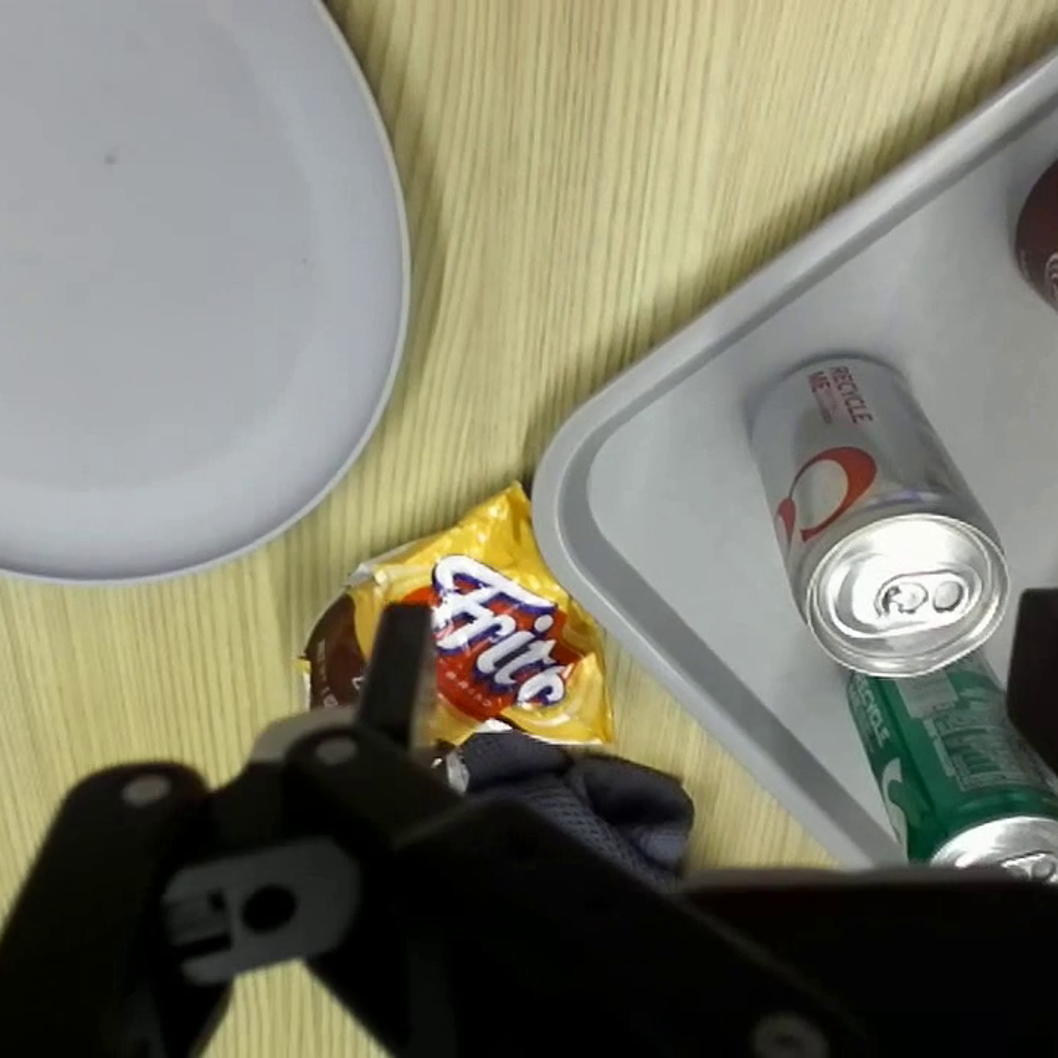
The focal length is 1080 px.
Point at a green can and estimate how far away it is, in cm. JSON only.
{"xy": [979, 810], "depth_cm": 30.3}
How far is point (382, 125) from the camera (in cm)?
34.0
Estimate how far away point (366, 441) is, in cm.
38.1
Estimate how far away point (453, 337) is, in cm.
37.6
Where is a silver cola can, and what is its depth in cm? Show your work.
Pixel: (882, 526)
Endpoints: (785, 568), (955, 469)
Size in the image = √((955 − 785)² + (568 − 469)²) = 197 px
Real size ≈ 5.5 cm
Depth = focal length × real size / size in the image = 1080 × 5.5 / 197 = 30.2 cm
